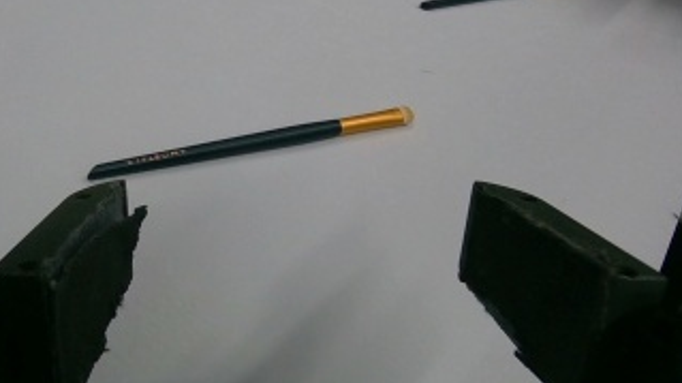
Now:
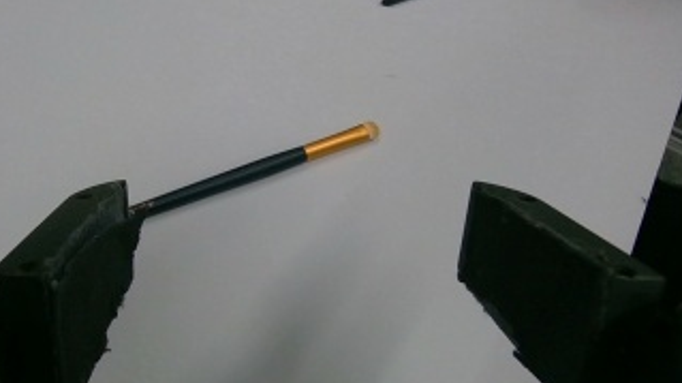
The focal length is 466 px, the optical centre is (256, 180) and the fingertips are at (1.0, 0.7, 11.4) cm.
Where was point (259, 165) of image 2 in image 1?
[290, 131]
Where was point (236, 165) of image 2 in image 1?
[264, 129]
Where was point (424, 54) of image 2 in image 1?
[460, 56]
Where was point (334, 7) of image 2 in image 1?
[373, 5]
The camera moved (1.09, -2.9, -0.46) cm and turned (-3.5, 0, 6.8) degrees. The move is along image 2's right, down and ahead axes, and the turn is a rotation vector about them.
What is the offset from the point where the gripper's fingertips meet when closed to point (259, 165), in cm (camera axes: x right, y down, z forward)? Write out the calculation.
In image 1: (290, 131)
Lens distortion: small
Corrected for the turn = (290, 131) rotated by (3.5, 0, -6.8) degrees = (283, 98)
Disparity in y = 98 − 165 = -67 px
Pixels from centre = 98 − 180 = -82 px
Depth = (focal length × move down − pixels from centre × move ahead) / disparity = (466 × (-2.9) − (-82) × (-0.46)) / (-67) = (-1351.4 − 37.72) / (-67) = -1389.12 / (-67) = 20.7 cm
Right of the camera = (x − centre x) × depth / focal length = (259 − 256) × 20.7 / 466 = 0.1 cm
Down from the camera = (y − centre y) × depth / focal length = (165 − 180) × 20.7 / 466 = -0.7 cm
Offset = (right, down, depth) − fingertips = (0.1, -0.7, 20.7) − (1.0, 0.7, 11.4) = (-0.9, -1.4, 9.3) cm
Would the fingertips close on that exact spot? no
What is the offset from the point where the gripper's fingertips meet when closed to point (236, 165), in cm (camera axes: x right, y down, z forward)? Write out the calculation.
In image 1: (264, 129)
Lens distortion: small
Corrected for the turn = (264, 129) rotated by (3.5, 0, -6.8) degrees = (256, 99)
Disparity in y = 99 − 165 = -66 px
Pixels from centre = 99 − 180 = -81 px
Depth = (focal length × move down − pixels from centre × move ahead) / disparity = (466 × (-2.9) − (-81) × (-0.46)) / (-66) = (-1351.4 − 37.26) / (-66) = -1388.66 / (-66) = 21.0 cm
Right of the camera = (x − centre x) × depth / focal length = (236 − 256) × 21.0 / 466 = -0.9 cm
Down from the camera = (y − centre y) × depth / focal length = (165 − 180) × 21.0 / 466 = -0.7 cm
Offset = (right, down, depth) − fingertips = (-0.9, -0.7, 21.0) − (1.0, 0.7, 11.4) = (-1.9, -1.4, 9.6) cm
Would the fingertips close on that exact spot? no
